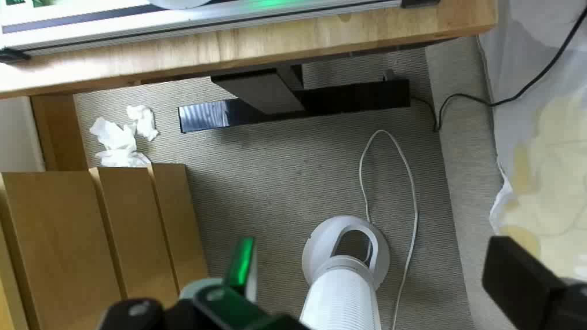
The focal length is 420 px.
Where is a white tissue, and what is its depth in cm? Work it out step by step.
Location: (139, 113)
Opposite edges: (135, 106), (154, 137)
Size in pixels = √((154 - 135)² + (137 - 106)²) = 36 px
True size ≈ 11.2 cm
Depth = focal length · true size / size in pixels = 420 · 11.2 / 36 = 130.7 cm
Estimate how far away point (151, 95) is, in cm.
131.0
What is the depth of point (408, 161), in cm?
118.8
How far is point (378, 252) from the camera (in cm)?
118.4
